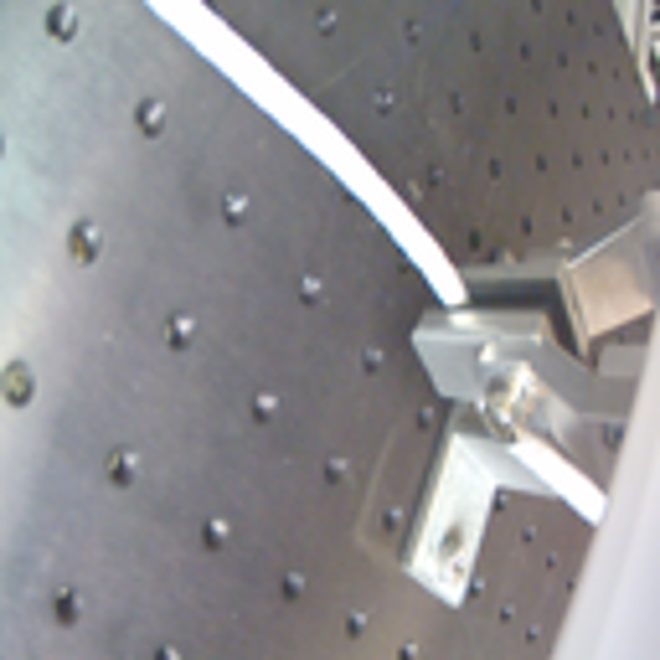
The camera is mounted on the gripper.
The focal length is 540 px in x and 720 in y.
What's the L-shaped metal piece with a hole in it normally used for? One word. Mounting
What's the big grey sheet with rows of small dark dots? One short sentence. It's a metal plate with a regular grid of holes.
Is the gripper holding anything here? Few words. Can't tell, no clear gripper in view
What's the length of the vector from the spot at pixel x=48, y=311 to the fixture at pixel x=461, y=502, in meters? Just the number. 0.125
Tell me the distance from the viewpoint to the fixture at pixel x=461, y=502. Answer in meters. Just the number. 0.163
Which one's nearer, the spot at pixel x=513, y=85 or the spot at pixel x=296, y=291? spot at pixel x=296, y=291
The spot at pixel x=48, y=311 — depth, in meters? Just the number. 0.094
